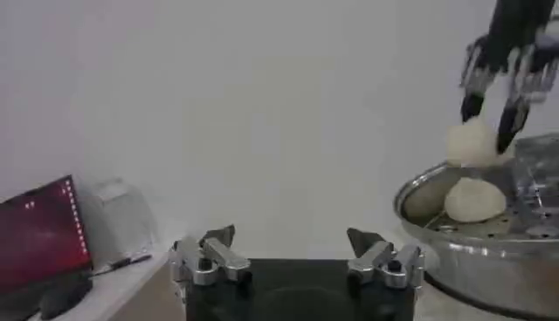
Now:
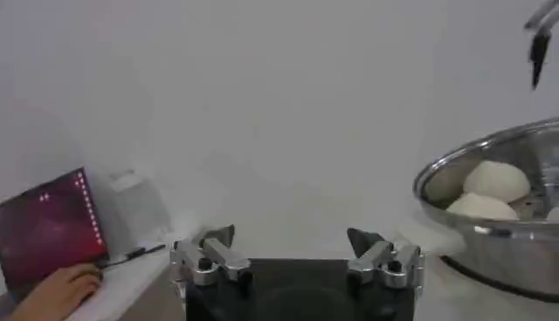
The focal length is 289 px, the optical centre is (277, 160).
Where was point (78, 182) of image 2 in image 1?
[65, 190]
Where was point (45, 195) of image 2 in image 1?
[31, 203]
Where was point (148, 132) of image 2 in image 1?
[138, 141]
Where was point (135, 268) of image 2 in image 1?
[120, 278]
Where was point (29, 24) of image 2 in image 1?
[22, 31]
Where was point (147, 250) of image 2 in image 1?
[132, 261]
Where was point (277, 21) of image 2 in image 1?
[268, 36]
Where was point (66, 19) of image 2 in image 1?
[60, 28]
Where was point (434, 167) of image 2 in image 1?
[415, 183]
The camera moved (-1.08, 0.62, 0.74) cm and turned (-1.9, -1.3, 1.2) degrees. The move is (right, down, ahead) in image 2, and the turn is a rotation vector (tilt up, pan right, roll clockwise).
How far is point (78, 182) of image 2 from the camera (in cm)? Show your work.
Same point in image 1: (65, 190)
Lens distortion: small
With the camera's turn undone = (65, 190) rotated by (1.9, 1.3, -1.2) degrees = (76, 184)
Disparity in x = 76 − 78 = -2 px, too small to triangulate
Depth ≈ 79.1 cm
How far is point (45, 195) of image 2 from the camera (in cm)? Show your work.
Same point in image 1: (31, 203)
Lens distortion: small
With the camera's turn undone = (31, 203) rotated by (1.9, 1.3, -1.2) degrees = (44, 197)
Disparity in y = 197 − 195 = 2 px, too small to triangulate
Depth ≈ 81.8 cm
